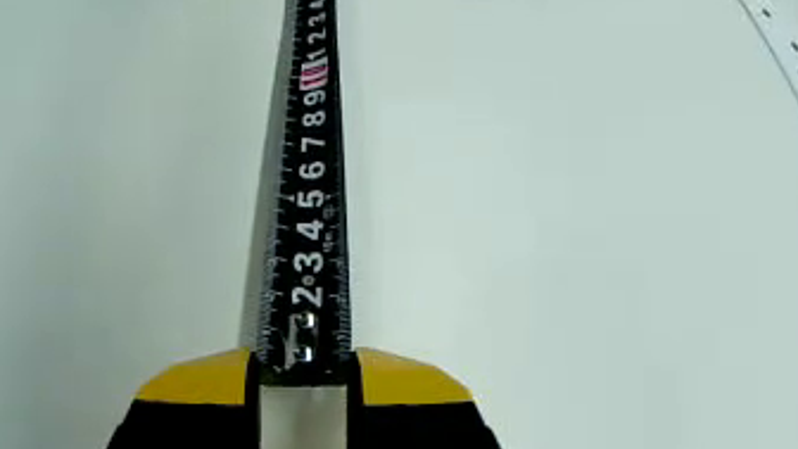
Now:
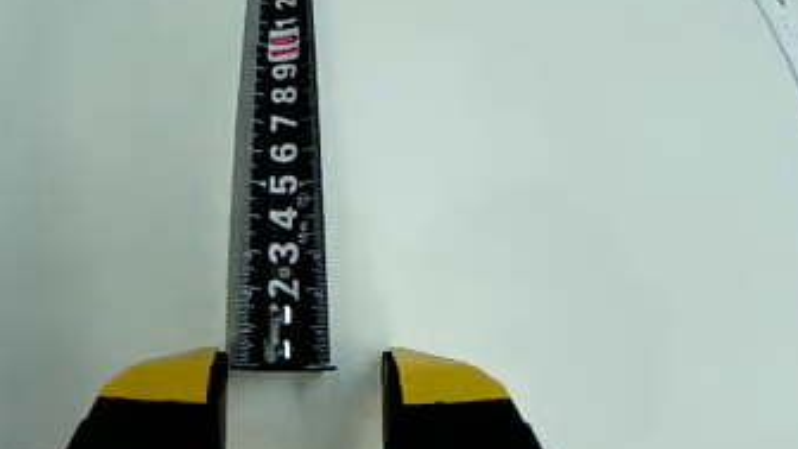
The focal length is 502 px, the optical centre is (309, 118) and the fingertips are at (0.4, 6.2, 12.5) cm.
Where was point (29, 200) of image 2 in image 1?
[67, 213]
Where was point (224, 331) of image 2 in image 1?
[245, 333]
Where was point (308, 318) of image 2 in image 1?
[331, 323]
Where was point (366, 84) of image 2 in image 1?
[390, 113]
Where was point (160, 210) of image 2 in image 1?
[191, 223]
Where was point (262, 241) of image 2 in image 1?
[288, 250]
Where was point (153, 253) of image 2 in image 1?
[184, 262]
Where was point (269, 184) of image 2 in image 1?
[297, 198]
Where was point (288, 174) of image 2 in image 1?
[316, 189]
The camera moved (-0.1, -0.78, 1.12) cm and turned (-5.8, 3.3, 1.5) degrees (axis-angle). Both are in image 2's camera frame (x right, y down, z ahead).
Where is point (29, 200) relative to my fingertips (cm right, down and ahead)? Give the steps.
Same point in image 1: (67, 213)
Lens distortion: significant, but it mostly cancels in the depth
Without the rotation = (67, 213) rotated by (5.8, -3.3, -1.5) degrees = (36, 170)
Disparity in y = 170 - 200 = -30 px
Pixels from centre = 170 - 118 = 52 px
Depth = (focal length * move down - pixels from centre * move ahead) / disparity = (502 * (-0.78) - 52 * 1.12) / (-30) = (-391.56 - 58.24) / (-30) = -449.8 / (-30) = 15.0 cm
Right of the camera: about -9.5 cm
Down from the camera: about 2.8 cm
Offset = (right, down, depth) - fingertips = (-9.5, 2.8, 15.0) - (0.4, 6.2, 12.5) = (-9.9, -3.4, 2.5) cm
Between the fingers? no
